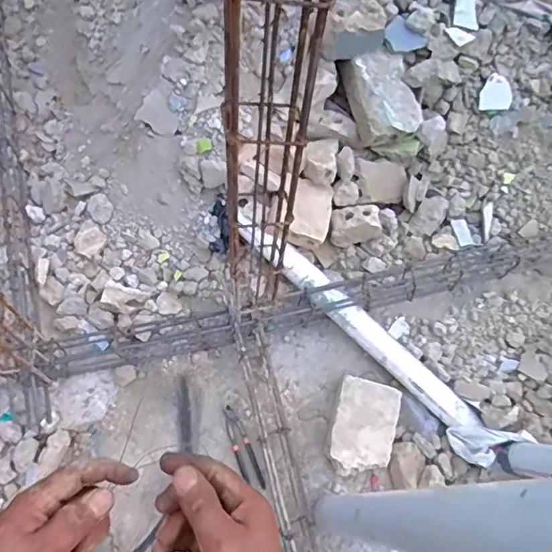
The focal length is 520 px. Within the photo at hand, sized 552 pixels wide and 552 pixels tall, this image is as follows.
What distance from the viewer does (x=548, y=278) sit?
1.52m

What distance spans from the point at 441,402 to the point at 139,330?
2.626 feet

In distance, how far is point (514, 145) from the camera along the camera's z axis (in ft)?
4.87

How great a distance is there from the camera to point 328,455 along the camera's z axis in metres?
1.32

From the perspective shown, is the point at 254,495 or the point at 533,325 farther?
the point at 533,325

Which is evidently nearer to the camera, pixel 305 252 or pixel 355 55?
pixel 355 55

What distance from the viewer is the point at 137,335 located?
54.06 inches

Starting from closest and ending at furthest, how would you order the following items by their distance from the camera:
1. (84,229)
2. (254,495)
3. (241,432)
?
(254,495)
(241,432)
(84,229)

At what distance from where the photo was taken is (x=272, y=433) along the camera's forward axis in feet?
4.25

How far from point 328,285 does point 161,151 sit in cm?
58.8

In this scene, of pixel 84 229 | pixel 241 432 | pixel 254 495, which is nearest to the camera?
pixel 254 495

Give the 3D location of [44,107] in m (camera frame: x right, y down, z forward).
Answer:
(-0.764, -0.556, 1.727)

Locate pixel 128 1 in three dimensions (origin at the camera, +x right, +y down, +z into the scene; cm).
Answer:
(-42.9, -80.1, 152.7)

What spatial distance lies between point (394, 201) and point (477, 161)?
0.27 m

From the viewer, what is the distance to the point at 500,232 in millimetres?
1536

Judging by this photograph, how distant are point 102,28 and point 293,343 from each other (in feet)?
3.61

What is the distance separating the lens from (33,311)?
4.590 feet

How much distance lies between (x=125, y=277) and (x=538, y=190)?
1.21m

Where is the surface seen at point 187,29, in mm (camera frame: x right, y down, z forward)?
(-232, -644, 1366)

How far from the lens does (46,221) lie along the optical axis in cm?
151.1

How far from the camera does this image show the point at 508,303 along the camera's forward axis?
1489mm

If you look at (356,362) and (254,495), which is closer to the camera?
(254,495)

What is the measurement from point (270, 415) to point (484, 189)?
0.89 m
